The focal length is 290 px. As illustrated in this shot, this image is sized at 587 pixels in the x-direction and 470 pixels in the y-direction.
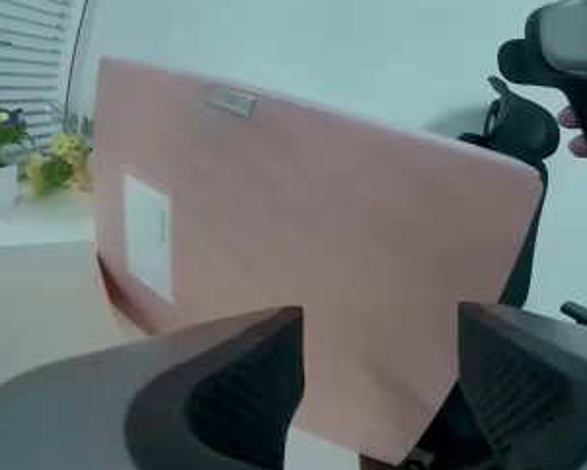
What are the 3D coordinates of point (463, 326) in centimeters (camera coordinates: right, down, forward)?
(5.6, 3.5, 9.3)

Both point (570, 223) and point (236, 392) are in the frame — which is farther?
point (570, 223)

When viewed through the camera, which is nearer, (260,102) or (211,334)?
(211,334)

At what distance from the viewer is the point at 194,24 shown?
674 mm

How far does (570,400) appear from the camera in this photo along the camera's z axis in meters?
0.040

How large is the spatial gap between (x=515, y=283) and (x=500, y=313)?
832mm

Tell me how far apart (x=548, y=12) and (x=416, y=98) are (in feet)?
2.358

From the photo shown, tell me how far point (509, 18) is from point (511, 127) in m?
0.368

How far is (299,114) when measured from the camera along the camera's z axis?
0.146 meters

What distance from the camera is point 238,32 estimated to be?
26.24 inches

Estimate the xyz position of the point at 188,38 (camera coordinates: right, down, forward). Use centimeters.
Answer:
(-31.5, -50.0, 69.2)

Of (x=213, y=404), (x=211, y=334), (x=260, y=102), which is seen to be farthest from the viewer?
(x=260, y=102)

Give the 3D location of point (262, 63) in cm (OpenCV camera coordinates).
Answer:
(-10.2, -43.2, 69.2)

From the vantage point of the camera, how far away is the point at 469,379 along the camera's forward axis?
8.8 centimetres

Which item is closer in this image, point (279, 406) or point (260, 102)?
point (279, 406)

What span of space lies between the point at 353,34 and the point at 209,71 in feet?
1.302

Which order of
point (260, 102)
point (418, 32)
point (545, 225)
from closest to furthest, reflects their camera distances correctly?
1. point (260, 102)
2. point (418, 32)
3. point (545, 225)

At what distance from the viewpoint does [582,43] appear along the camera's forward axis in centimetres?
4.4

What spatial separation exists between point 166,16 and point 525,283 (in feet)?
4.166

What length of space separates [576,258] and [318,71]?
3.409 feet

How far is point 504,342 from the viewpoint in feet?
0.219

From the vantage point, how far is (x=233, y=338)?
8.4 centimetres

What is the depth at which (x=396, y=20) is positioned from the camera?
58.3cm
